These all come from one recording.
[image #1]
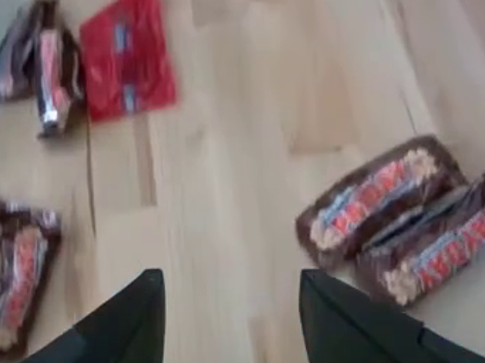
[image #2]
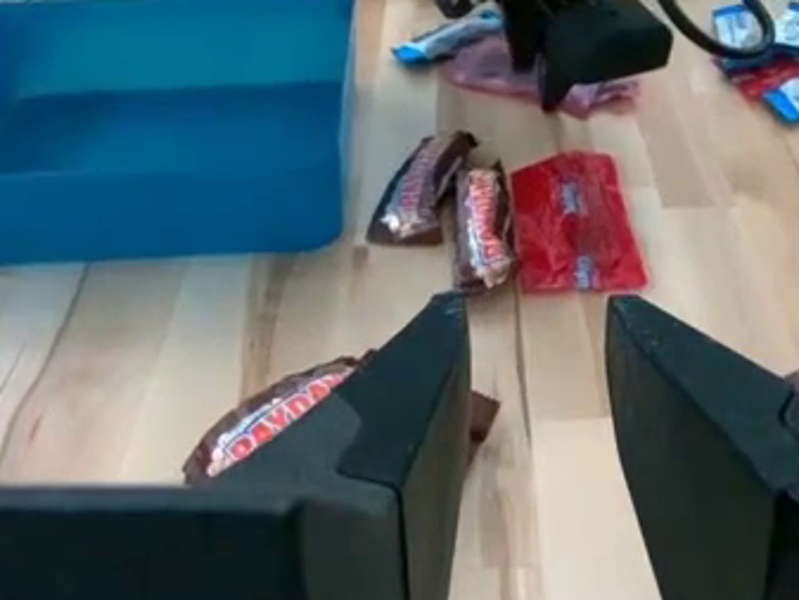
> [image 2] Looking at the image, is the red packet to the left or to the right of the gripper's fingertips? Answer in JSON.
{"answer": "right"}
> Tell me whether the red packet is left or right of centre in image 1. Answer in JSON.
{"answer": "left"}
